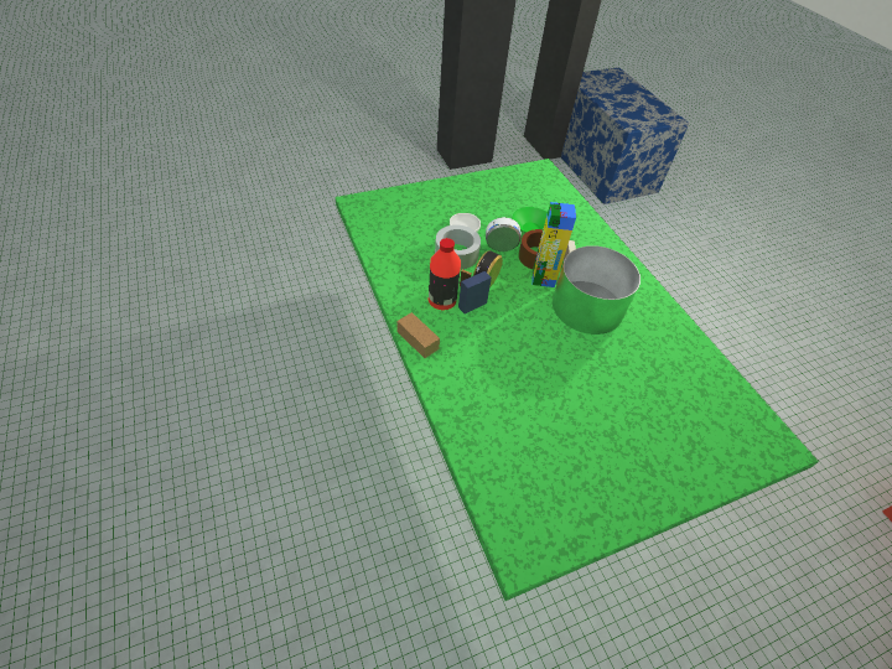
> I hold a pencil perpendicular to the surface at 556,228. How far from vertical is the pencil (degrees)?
90°
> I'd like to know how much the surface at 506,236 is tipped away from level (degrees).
90°
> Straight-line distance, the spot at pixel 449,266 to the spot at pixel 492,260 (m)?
0.129 meters
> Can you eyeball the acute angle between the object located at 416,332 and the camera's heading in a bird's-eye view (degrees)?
46°
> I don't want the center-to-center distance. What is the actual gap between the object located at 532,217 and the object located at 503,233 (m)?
0.026 meters
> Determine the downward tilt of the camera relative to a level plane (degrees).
50°
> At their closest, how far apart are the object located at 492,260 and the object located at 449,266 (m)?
0.041 meters
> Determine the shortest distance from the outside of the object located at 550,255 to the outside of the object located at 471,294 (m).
0.130 meters
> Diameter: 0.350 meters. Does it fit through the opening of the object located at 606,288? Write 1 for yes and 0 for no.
0
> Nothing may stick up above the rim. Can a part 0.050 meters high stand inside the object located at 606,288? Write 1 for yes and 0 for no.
1
